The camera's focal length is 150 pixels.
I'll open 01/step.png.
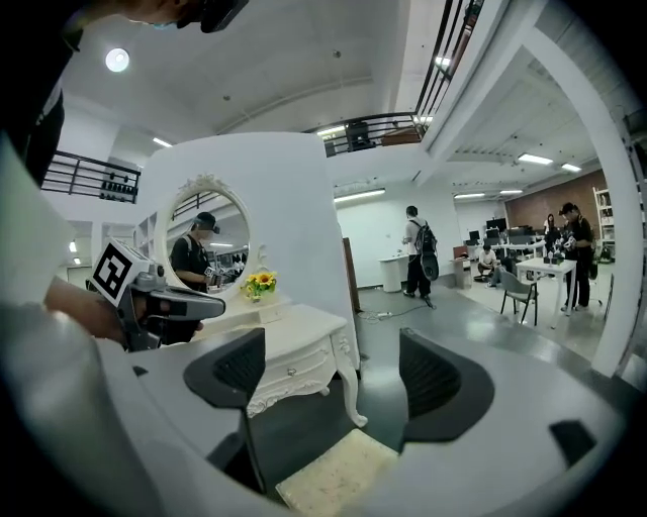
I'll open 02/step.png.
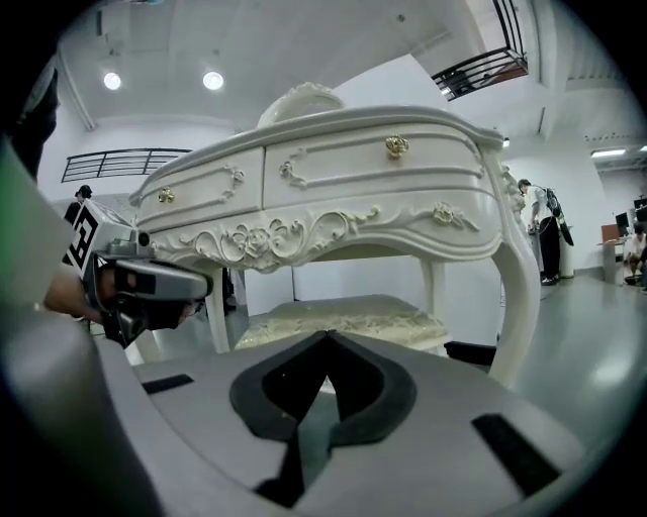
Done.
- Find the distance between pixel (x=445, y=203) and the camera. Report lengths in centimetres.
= 15.7
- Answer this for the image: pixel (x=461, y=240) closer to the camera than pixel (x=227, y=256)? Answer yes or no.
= yes
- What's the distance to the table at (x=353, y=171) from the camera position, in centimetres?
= 19.2
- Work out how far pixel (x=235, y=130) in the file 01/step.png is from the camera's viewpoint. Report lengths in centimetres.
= 405.6
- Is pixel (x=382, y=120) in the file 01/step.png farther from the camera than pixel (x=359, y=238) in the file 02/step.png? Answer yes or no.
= yes
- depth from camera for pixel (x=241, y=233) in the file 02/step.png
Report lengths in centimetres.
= 20.4
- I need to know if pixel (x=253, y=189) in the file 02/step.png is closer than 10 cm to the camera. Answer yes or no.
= no
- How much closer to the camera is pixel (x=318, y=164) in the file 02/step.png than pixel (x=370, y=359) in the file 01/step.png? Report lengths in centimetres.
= 109.1
